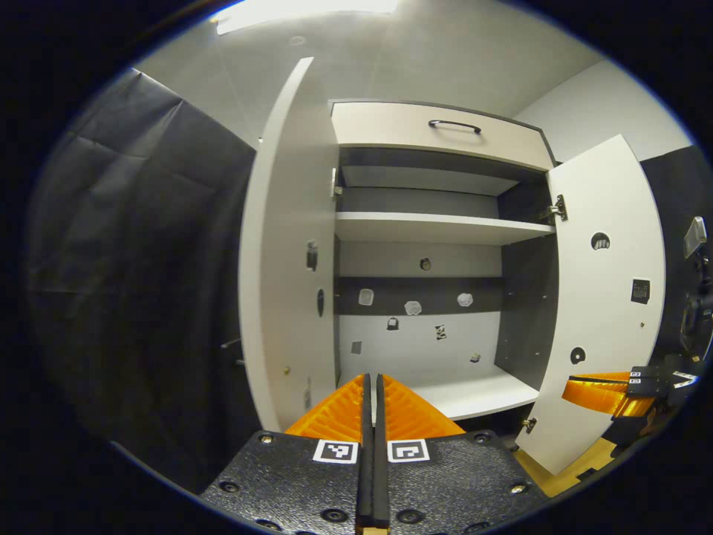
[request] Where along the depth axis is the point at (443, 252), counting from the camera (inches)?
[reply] approximately 9.8 in
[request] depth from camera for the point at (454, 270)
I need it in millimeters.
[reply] approximately 250 mm
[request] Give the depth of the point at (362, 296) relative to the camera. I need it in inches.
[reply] approximately 10.0 in
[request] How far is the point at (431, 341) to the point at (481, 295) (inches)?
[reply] approximately 3.3 in
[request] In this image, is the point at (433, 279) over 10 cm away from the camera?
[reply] yes
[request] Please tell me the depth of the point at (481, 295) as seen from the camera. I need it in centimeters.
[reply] approximately 24.8 cm
